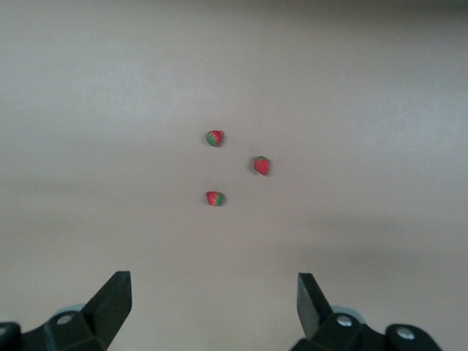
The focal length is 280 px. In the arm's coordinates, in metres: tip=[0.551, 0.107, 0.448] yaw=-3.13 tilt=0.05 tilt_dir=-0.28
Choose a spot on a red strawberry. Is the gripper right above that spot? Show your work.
Red strawberry: pixel (215, 197)
Where the gripper would land: (238, 183)
Offset right in the picture ≈ -0.049 m
Offset up in the picture ≈ -0.027 m
Picture right, in the arm's axes = (cos(yaw), sin(yaw)) = (cos(-3.13), sin(-3.13)) = (-1.000, -0.012)
Picture up, in the arm's axes = (-sin(yaw), cos(yaw)) = (0.012, -1.000)
Move = offset right × picture right + offset up × picture up = -0.049 × (-1.000, -0.012) + (-0.027) × (0.012, -1.000) = (0.049, 0.028) m
Goal = tip + move = (0.551, 0.107) + (0.049, 0.028) = (0.600, 0.135) m
Length of the move = √(0.049² + 0.028²) = 0.056 m
Lined up (within 0.02 m)? 0.056 ≥ 0.02, so no
